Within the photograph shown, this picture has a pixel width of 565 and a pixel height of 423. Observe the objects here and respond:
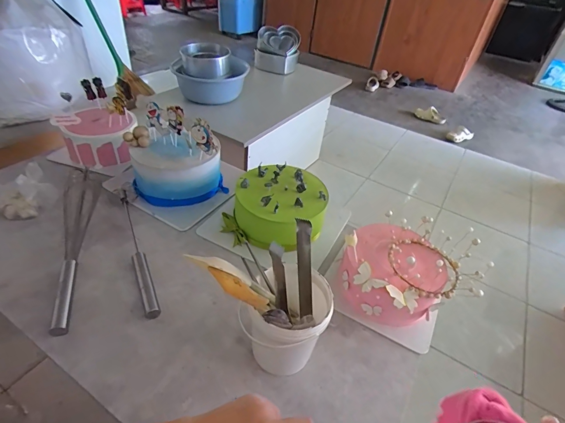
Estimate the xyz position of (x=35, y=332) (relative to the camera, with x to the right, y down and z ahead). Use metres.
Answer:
(-0.388, 0.190, 0.518)

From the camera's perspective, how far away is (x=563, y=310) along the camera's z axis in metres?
1.209

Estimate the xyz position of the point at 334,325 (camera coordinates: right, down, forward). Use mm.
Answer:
(89, 196, 566)

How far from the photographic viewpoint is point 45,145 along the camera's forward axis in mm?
956

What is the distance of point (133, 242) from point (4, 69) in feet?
2.098

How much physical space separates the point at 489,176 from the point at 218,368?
198.6 cm

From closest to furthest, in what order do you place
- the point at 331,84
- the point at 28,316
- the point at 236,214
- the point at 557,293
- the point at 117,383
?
the point at 117,383, the point at 28,316, the point at 236,214, the point at 557,293, the point at 331,84

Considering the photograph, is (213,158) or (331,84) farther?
(331,84)

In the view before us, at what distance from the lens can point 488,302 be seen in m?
1.252

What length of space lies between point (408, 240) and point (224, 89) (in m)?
0.944

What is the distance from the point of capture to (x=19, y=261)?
1.962 feet

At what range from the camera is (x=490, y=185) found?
1850 millimetres

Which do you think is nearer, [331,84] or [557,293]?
[557,293]

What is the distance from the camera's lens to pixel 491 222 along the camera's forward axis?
5.193 feet

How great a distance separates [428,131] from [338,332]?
89.94 inches

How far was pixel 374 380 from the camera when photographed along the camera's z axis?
0.501 m

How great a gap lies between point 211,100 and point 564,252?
5.151 feet

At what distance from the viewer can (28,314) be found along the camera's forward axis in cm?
53.6

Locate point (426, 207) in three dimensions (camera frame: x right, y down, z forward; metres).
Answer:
(0.717, -0.019, 1.640)

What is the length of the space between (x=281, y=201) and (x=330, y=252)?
15.9cm

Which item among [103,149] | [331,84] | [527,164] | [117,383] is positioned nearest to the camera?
[117,383]

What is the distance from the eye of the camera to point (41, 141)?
964 mm
